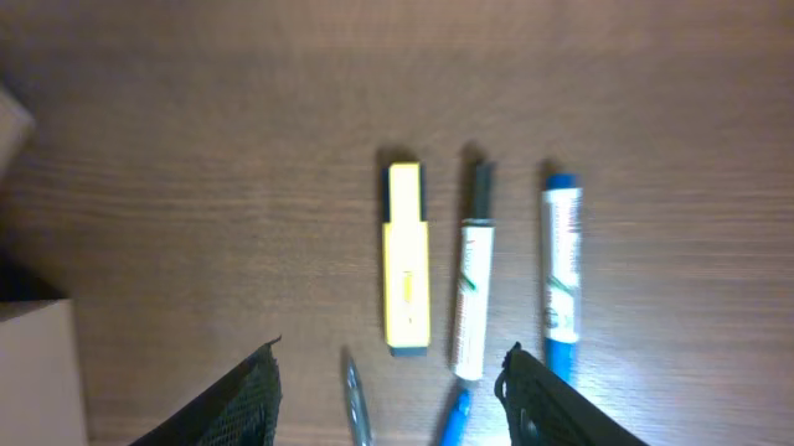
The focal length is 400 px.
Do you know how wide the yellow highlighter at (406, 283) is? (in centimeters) 2.6 cm
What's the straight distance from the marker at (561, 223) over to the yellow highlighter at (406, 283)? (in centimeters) 9.9 cm
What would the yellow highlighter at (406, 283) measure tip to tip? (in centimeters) 11.8 cm
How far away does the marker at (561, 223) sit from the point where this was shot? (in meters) 0.239 m
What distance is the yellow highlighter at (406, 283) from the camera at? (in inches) 9.5 in
